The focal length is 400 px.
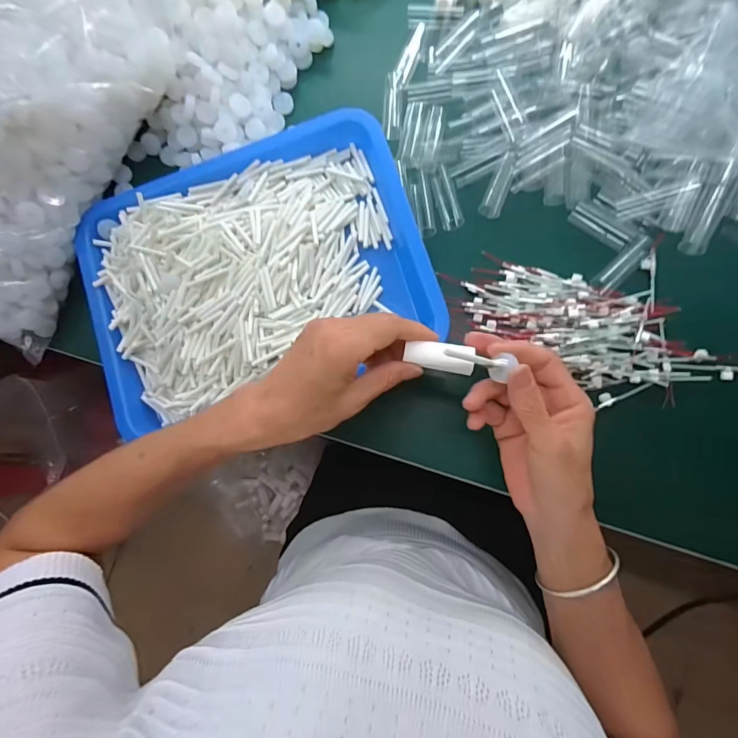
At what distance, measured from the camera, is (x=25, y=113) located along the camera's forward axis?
1.108 ft

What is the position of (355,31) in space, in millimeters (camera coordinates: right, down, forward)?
(-15, -368, 434)

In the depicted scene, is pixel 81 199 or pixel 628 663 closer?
pixel 628 663

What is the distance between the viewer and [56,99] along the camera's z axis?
34.8 cm

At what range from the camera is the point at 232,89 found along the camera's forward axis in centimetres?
40.5

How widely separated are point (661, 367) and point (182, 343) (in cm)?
44.0

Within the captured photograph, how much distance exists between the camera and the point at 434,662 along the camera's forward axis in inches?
9.87

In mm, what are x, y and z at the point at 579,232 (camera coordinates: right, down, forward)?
(200, -129, 378)

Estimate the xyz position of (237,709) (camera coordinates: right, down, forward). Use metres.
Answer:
(-0.070, 0.182, 0.212)

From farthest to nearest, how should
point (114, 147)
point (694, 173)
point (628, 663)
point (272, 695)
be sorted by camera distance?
point (114, 147) → point (694, 173) → point (628, 663) → point (272, 695)

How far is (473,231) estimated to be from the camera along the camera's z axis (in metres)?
0.40

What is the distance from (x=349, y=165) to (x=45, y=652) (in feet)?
1.46

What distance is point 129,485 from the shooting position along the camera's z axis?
27.8 centimetres

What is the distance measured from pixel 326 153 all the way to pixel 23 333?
359 mm

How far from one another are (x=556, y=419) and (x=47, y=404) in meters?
0.79

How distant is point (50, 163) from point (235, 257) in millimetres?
188

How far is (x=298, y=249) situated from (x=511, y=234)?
0.21m

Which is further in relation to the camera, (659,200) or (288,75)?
(288,75)

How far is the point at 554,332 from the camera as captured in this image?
35.8cm

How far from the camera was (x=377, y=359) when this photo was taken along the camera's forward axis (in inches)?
12.18

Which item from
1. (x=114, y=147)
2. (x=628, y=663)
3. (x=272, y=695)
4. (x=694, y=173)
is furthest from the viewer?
(x=114, y=147)

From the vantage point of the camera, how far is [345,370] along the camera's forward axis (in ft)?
0.83

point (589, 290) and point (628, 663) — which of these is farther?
point (589, 290)
